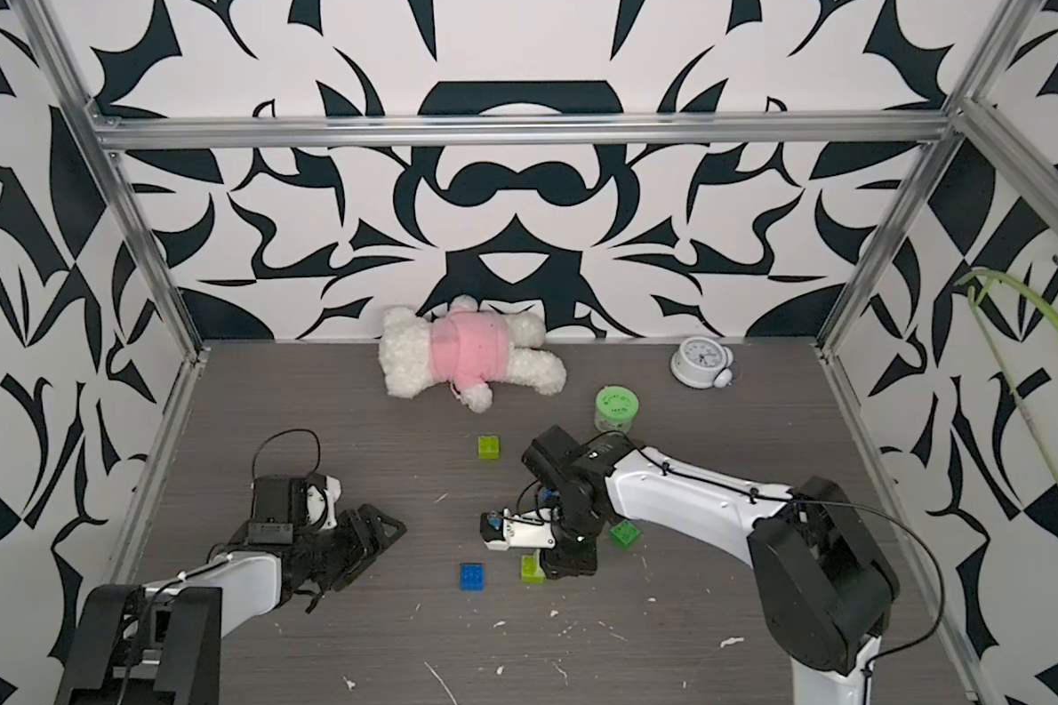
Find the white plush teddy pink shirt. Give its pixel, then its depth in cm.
(470, 350), 109.6 cm
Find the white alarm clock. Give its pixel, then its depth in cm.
(697, 361), 115.9 cm
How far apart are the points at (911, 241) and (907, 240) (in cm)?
0.6
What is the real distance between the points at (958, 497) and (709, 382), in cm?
39.0
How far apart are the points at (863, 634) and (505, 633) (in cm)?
47.1
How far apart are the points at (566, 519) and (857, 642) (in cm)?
33.9
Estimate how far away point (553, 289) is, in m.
1.195
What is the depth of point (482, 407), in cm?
112.3
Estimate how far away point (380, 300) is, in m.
1.201
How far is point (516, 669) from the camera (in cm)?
86.6
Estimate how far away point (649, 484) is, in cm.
64.0
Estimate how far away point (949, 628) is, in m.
0.953
